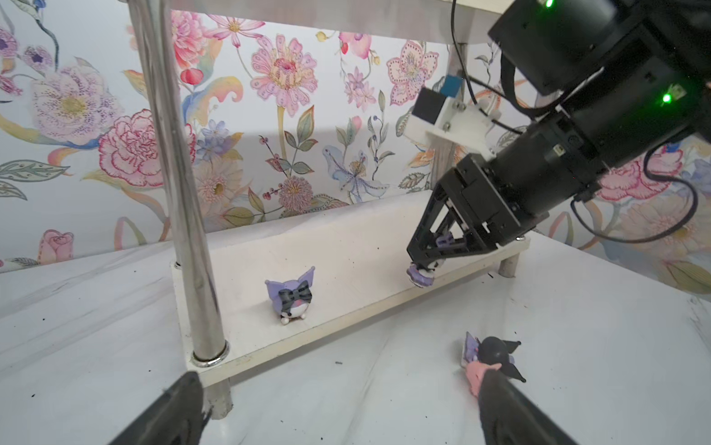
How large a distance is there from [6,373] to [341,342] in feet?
1.148

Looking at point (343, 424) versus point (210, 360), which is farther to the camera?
point (343, 424)

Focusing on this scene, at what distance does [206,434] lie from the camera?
267 millimetres

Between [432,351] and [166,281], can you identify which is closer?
[432,351]

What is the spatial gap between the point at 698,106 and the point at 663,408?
30.0cm

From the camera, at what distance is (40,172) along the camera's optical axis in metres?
0.472

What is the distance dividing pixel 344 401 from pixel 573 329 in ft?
1.051

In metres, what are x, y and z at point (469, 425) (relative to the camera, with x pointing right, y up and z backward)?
(0.105, -0.175, -0.293)

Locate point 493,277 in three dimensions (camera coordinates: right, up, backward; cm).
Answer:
(22.6, -8.4, -51.9)

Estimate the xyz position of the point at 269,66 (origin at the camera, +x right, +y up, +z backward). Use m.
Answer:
(-0.181, 0.304, -0.622)

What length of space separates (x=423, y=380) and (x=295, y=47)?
623 mm

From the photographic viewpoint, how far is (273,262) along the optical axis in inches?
15.57

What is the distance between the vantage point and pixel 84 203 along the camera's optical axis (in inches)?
20.34

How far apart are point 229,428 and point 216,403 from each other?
23mm

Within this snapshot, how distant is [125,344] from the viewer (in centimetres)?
34.6

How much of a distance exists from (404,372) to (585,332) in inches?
10.23

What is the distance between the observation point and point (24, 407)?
0.274 metres

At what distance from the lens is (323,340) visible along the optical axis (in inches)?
14.67

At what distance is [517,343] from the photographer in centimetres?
35.3

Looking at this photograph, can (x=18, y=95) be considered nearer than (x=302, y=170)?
Yes

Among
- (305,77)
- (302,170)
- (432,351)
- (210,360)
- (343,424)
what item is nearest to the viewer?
(210,360)

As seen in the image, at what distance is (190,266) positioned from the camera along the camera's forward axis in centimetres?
22.0

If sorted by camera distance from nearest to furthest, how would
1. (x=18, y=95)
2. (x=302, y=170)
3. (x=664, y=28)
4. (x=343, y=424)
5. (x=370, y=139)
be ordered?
(x=664, y=28) → (x=343, y=424) → (x=18, y=95) → (x=302, y=170) → (x=370, y=139)
